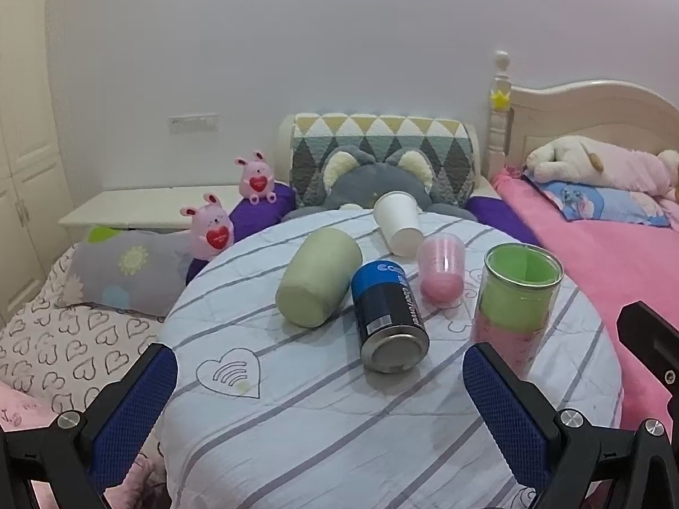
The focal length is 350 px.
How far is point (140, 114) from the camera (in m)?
1.399
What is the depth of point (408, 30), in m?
1.084
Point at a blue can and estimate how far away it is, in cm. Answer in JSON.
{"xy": [395, 341], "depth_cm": 28.5}
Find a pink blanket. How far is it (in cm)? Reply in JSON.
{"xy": [584, 248], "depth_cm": 75.6}
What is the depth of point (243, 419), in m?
0.263
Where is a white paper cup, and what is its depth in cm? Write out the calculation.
Location: (395, 212)
Opposite edges: (381, 231), (418, 218)
Size in the image = √((418 - 381)² + (231 - 218)²) = 39 px
True size ≈ 5.8 cm
Depth = focal length × true size / size in the image = 350 × 5.8 / 39 = 52.1 cm
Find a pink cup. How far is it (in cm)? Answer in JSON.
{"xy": [442, 253], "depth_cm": 39.3}
